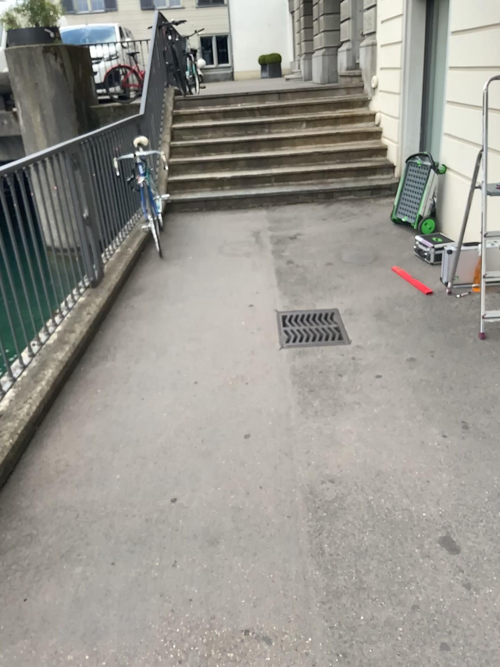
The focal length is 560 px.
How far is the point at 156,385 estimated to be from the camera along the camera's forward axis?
3033 mm

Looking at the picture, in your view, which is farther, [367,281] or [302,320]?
[367,281]

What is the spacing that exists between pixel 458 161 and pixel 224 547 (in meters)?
3.89

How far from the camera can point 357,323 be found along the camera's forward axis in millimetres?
3656

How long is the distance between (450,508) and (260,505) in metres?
0.70

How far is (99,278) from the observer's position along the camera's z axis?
3.98 meters

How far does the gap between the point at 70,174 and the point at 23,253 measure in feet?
3.16

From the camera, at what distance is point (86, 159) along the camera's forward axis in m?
4.05

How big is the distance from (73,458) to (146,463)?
1.11 ft

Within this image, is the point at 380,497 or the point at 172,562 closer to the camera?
the point at 172,562

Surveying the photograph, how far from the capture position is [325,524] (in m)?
2.03

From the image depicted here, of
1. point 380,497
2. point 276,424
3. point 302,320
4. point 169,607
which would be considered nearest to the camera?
point 169,607

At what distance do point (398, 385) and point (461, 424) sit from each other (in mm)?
439

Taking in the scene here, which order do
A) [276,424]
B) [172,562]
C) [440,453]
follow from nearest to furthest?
1. [172,562]
2. [440,453]
3. [276,424]

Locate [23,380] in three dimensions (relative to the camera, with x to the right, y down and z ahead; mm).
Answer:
(-1124, 270, 2791)

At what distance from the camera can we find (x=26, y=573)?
190 cm

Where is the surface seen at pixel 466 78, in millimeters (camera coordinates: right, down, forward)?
(1679, -1915, 4324)

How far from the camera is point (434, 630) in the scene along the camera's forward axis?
162 centimetres

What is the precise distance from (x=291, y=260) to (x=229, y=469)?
2.81m

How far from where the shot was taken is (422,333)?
3.44 m

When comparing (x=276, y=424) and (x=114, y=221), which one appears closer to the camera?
(x=276, y=424)

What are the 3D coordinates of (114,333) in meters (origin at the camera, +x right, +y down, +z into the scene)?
(-0.89, 0.05, 3.69)

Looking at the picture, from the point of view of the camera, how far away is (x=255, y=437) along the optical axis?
2.55 meters
